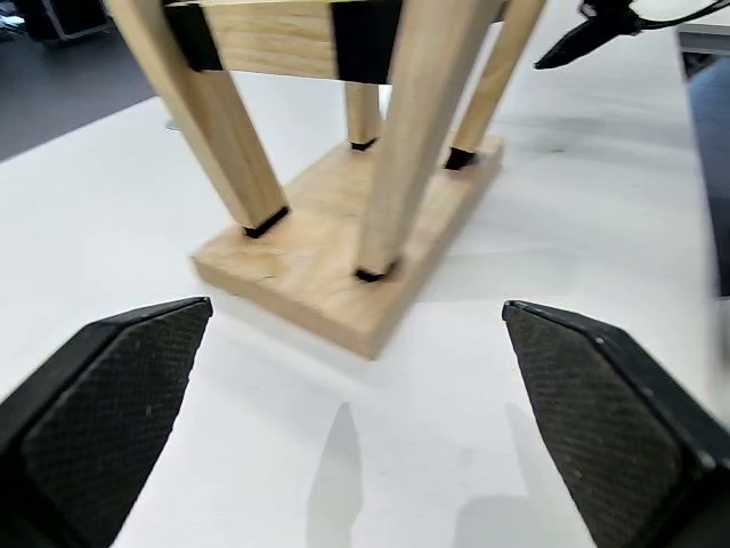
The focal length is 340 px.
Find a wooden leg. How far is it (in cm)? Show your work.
Location: (203, 102)
Edges: (177, 121), (234, 87)
Size in the image = √((234 - 177)² + (121 - 87)²) = 66 px
Actual size ≈ 3.5 cm
Distance = focal length · actual size / size in the image = 340 · 3.5 / 66 = 18.0 cm
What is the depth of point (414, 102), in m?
0.119
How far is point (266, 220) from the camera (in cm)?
23.9
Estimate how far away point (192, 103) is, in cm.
17.6
